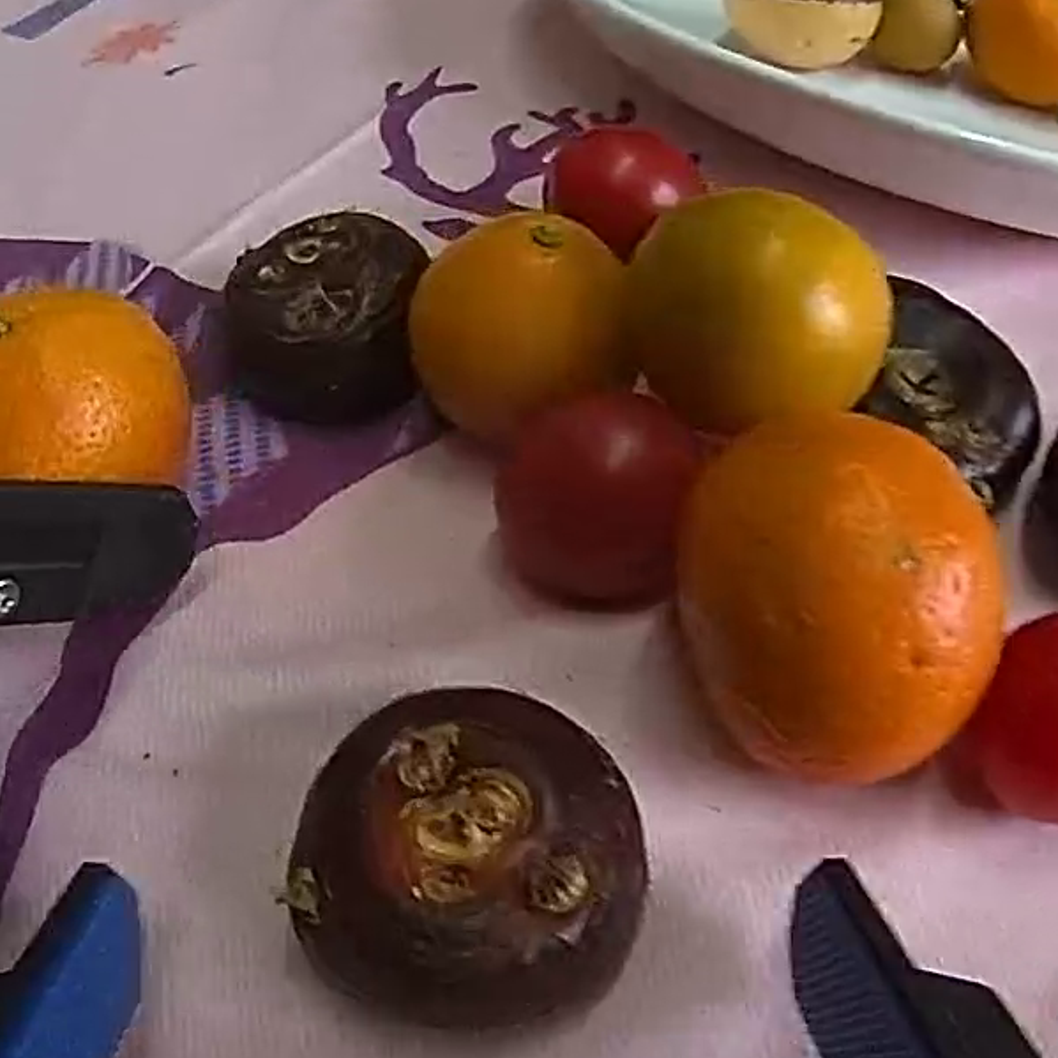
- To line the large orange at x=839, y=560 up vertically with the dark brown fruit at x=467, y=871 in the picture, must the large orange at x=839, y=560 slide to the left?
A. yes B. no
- A.
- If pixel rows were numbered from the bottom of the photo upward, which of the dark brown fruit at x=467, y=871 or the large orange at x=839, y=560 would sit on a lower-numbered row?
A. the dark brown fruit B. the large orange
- A.
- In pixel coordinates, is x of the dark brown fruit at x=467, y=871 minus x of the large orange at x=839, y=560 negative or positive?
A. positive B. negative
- B.
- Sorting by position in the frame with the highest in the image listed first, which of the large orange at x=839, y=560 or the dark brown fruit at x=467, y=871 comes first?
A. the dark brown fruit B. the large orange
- B.
